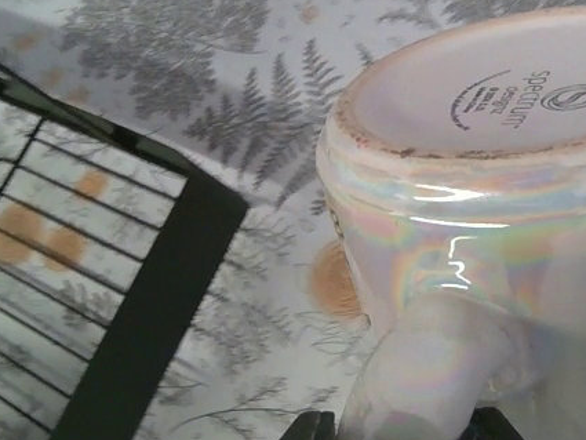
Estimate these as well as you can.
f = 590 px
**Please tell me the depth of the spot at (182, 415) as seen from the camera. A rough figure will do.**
The camera is 0.29 metres from the spot at (182, 415).

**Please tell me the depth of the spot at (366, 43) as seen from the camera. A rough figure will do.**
The camera is 0.32 metres from the spot at (366, 43).

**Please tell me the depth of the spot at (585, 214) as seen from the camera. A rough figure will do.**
The camera is 0.08 metres from the spot at (585, 214).

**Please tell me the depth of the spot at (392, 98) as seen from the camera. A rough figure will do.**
The camera is 0.12 metres from the spot at (392, 98).

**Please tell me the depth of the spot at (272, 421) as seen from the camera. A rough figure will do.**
The camera is 0.27 metres from the spot at (272, 421).

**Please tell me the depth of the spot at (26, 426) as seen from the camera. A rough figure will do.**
The camera is 0.33 metres from the spot at (26, 426).

